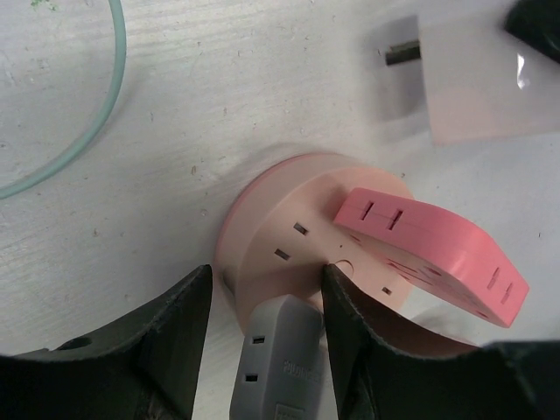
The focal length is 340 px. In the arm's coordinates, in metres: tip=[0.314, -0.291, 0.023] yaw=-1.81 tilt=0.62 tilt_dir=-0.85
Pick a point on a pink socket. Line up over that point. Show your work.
Pink socket: pixel (288, 263)
Where the gripper would land: (266, 269)
Offset right in the image: about 0.004 m
Offset up in the image: about 0.007 m
Image right, in the arm's axes = (cos(yaw), sin(yaw)) = (cos(-1.81), sin(-1.81)) = (-0.237, -0.972)
Image up, in the arm's axes = (-sin(yaw), cos(yaw)) = (0.972, -0.237)
Move = offset right * image right + offset up * image up = 0.004 * (-0.237, -0.972) + 0.007 * (0.972, -0.237) = (0.006, -0.006) m
New position = tip + move = (0.314, -0.291) + (0.006, -0.006) = (0.320, -0.297) m
Distance to move = sqrt(0.006^2 + (-0.006)^2) = 0.008 m
Lined up before moving (within 0.02 m)? 0.008 < 0.02, so yes
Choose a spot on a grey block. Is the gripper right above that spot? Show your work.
Grey block: pixel (280, 358)
Where the gripper would land: (266, 269)
Offset right in the image: about -0.011 m (measured parallel to the ground, though from here the point appears right of the landing spot)
Offset up in the image: about -0.011 m
Image right, in the arm's axes = (cos(yaw), sin(yaw)) = (cos(-1.81), sin(-1.81)) = (-0.237, -0.972)
Image up, in the arm's axes = (-sin(yaw), cos(yaw)) = (0.972, -0.237)
Move = offset right * image right + offset up * image up = -0.011 * (-0.237, -0.972) + (-0.011) * (0.972, -0.237) = (-0.008, 0.013) m
New position = tip + move = (0.314, -0.291) + (-0.008, 0.013) = (0.306, -0.278) m
Distance to move = sqrt((-0.008)^2 + 0.013^2) = 0.015 m
Lined up (within 0.02 m)? 0.015 < 0.02, so yes
